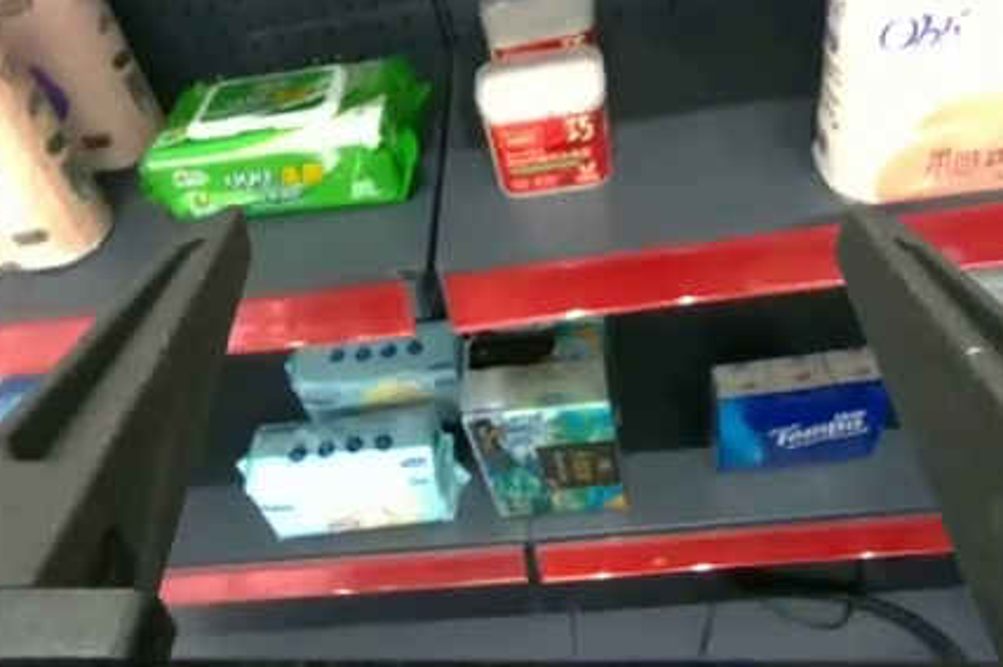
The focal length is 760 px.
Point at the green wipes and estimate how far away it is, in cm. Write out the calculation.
Location: (292, 135)
Opposite edges: (146, 152), (417, 128)
Span in the image = √((417 − 146)² + (152 − 128)²) = 272 px
Actual span ≈ 19.9 cm
Depth = focal length × actual span / span in the image = 760 × 19.9 / 272 = 55.6 cm
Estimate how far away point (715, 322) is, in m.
0.90
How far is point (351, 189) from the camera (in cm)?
55.8
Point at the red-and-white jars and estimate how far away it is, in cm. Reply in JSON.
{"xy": [541, 125], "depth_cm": 49.3}
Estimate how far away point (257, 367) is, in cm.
99.6
